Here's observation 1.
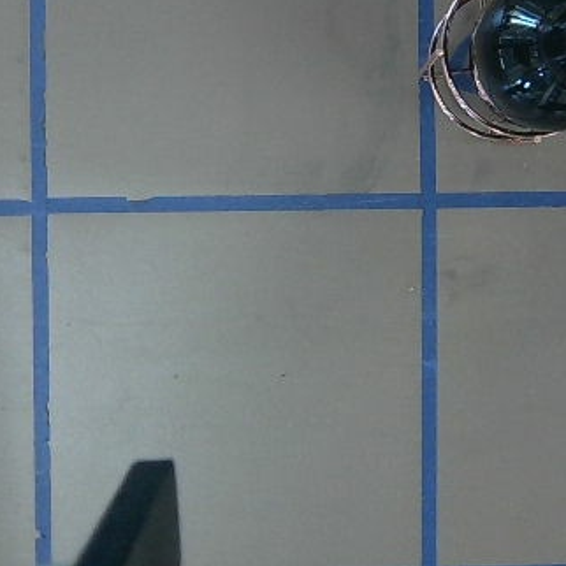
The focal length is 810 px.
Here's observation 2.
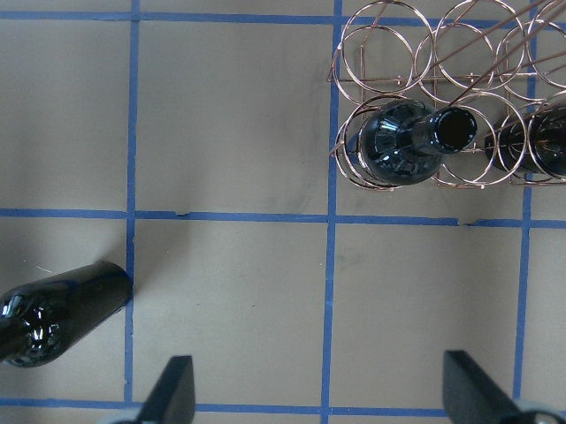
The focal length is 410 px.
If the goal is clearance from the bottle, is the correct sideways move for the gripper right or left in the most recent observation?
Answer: Right.
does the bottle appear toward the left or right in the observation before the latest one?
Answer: Right.
